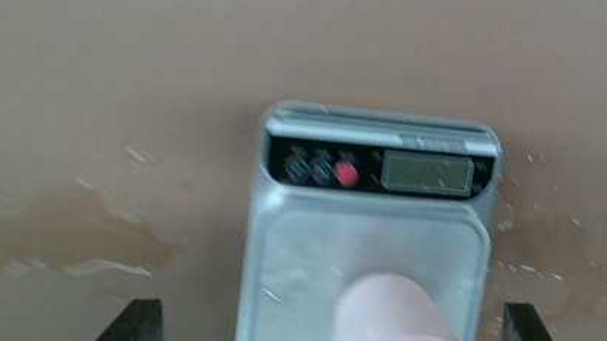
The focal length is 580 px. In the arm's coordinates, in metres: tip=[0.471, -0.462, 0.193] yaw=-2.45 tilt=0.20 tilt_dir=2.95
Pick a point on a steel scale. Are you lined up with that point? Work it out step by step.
Steel scale: at (322, 286)
Spot straight below the gripper: (314, 131)
Offset right in the picture ≈ 0.001 m
Offset up in the picture ≈ -0.093 m
Picture right, in the arm's axes = (cos(yaw), sin(yaw)) = (cos(-2.45), sin(-2.45)) = (-0.770, -0.638)
Picture up, in the arm's axes = (-sin(yaw), cos(yaw)) = (0.638, -0.770)
Move = offset right × picture right + offset up × picture up = 0.001 × (-0.770, -0.638) + (-0.093) × (0.638, -0.770) = (-0.060, 0.071) m
Target = tip + move = (0.471, -0.462) + (-0.060, 0.071) = (0.411, -0.391) m
Length of the move = √((-0.060)² + 0.071²) = 0.093 m
Lined up (within 0.02 m)? 0.093 ≥ 0.02, so no
